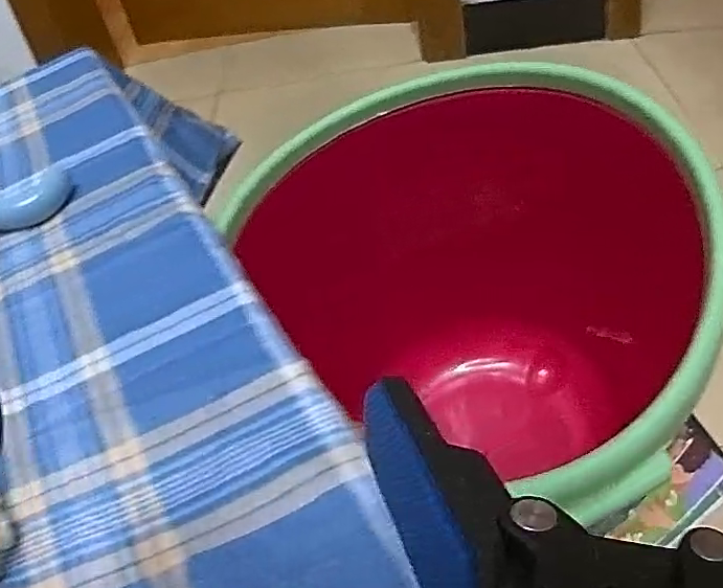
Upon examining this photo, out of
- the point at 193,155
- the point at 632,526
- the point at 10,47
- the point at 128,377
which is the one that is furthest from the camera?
the point at 10,47

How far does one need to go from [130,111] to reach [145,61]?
4.646ft

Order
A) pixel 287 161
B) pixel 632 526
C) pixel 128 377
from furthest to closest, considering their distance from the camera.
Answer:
pixel 632 526 → pixel 287 161 → pixel 128 377

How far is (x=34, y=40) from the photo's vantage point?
1.263 metres

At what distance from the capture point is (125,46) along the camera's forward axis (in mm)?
1672

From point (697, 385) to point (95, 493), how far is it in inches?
8.50

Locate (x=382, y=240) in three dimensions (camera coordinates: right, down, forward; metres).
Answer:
(0.014, -0.034, 0.412)

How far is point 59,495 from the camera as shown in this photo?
193 millimetres

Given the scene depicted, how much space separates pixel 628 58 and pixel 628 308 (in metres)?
1.155

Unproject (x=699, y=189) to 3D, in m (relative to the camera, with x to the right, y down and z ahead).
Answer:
(0.152, -0.039, 0.255)

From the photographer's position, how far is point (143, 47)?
166.8 cm

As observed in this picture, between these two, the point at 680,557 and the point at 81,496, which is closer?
the point at 680,557

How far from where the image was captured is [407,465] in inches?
3.98

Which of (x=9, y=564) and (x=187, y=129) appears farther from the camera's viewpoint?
(x=187, y=129)

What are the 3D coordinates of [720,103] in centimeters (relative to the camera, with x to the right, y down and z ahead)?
(78.1, -35.6, 117.0)

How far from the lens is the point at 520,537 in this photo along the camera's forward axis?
0.262 ft

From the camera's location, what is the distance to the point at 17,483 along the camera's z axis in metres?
0.196

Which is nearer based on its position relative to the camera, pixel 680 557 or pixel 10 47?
pixel 680 557

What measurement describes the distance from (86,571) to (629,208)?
1.001 feet

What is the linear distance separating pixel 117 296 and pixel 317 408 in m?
0.102

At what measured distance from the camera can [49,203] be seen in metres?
0.292

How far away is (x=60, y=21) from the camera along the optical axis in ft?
4.168

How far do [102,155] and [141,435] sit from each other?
187 millimetres
